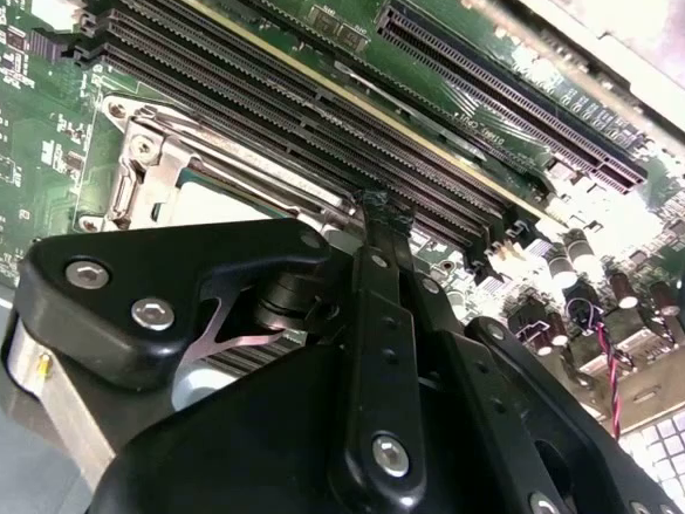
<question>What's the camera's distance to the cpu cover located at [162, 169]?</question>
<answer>Roughly 15.3 cm.</answer>
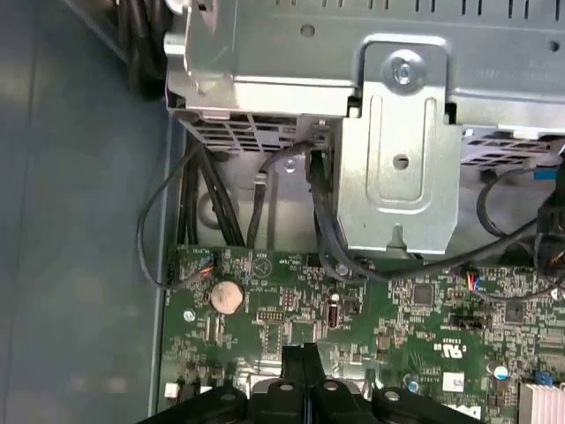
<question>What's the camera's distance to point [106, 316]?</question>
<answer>Roughly 15.8 cm.</answer>
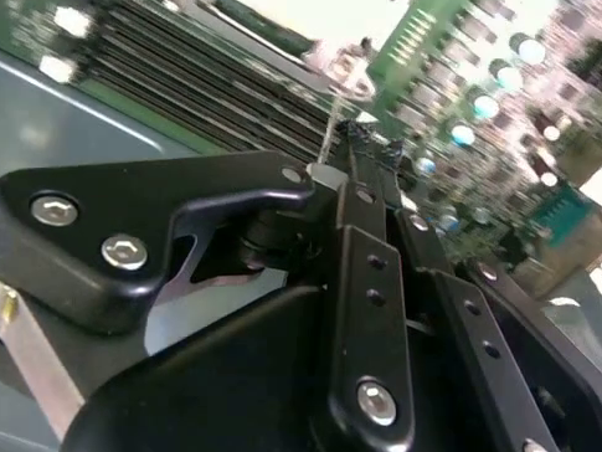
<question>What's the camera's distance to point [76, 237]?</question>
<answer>Roughly 7.2 cm.</answer>
